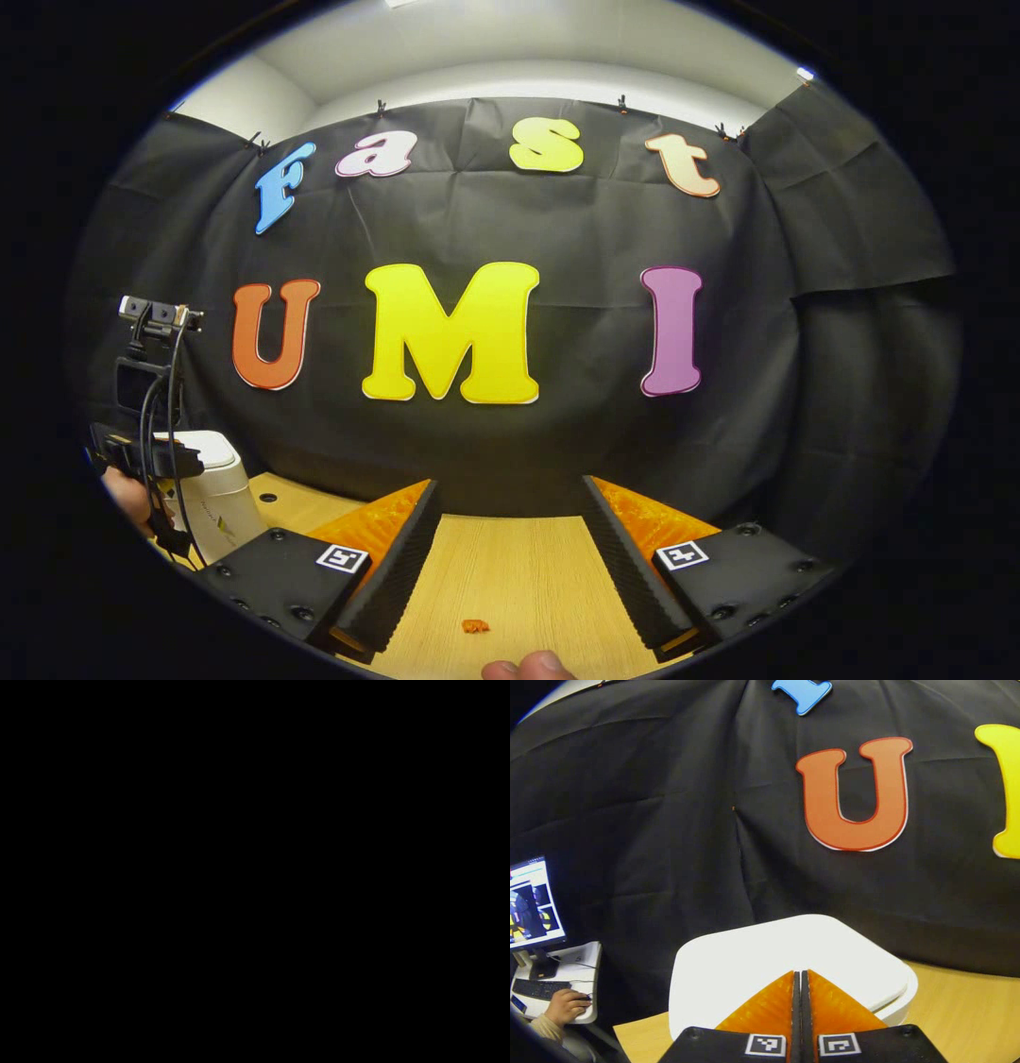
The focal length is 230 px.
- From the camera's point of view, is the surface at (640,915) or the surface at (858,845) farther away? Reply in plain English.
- Of the surface at (858,845) and the surface at (640,915), the one sitting further away is the surface at (640,915).
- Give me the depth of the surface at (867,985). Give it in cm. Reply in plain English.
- The distance from the camera to the surface at (867,985) is 13.4 centimeters.
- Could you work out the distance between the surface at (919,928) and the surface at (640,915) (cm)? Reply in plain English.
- Measured point to point, the surface at (919,928) and the surface at (640,915) are 86.2 centimeters apart.
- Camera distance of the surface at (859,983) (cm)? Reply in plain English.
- Measured from the camera, the surface at (859,983) is 13.7 centimeters away.
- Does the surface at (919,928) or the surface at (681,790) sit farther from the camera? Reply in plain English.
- Of the surface at (919,928) and the surface at (681,790), the camera is farther from the surface at (681,790).
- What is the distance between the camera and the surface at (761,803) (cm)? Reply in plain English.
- The camera is separated from the surface at (761,803) by 66.5 centimeters.
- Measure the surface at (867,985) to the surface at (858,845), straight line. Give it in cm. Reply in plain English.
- The Euclidean distance from the surface at (867,985) to the surface at (858,845) measures 39.2 centimeters.
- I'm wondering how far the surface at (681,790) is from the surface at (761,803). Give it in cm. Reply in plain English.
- The straight-line distance between the surface at (761,803) and the surface at (681,790) is 28.3 centimeters.
